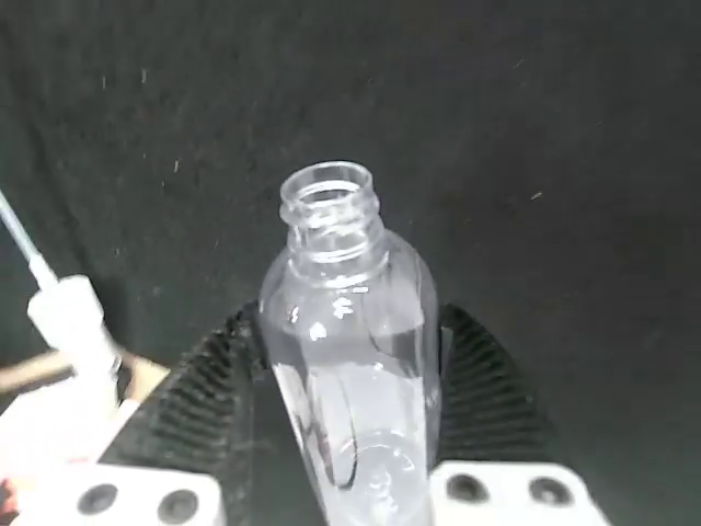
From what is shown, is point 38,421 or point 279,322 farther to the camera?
point 38,421

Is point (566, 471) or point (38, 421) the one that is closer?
point (566, 471)

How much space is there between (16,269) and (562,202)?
0.219m

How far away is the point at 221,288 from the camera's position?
20.6cm

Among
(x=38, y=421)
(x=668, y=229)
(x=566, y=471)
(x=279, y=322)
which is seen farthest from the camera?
(x=38, y=421)

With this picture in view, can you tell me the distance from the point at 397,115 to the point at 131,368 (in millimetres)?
159

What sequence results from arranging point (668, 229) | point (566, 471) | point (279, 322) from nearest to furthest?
point (566, 471) → point (279, 322) → point (668, 229)

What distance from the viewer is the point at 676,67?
6.69 inches

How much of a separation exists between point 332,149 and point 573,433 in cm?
17.4

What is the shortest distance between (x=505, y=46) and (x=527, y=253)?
78 mm

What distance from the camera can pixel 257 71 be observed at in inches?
6.77

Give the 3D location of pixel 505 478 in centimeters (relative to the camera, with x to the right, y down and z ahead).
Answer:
(2.5, 3.4, 7.8)

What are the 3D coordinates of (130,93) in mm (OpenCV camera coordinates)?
(-75, -58, 175)

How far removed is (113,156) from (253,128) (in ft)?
0.175

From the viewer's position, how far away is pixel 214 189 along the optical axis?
0.619 feet

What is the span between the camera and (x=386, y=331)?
4.63 inches

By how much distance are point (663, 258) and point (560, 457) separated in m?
0.151

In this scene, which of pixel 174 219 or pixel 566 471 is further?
pixel 174 219

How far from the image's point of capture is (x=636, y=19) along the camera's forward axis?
16.4cm

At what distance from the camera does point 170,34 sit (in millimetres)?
167

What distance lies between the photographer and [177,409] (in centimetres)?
9.6

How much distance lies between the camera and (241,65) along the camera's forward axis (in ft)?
0.561

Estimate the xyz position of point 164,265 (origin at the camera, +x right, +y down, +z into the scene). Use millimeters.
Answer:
(-73, 3, 202)
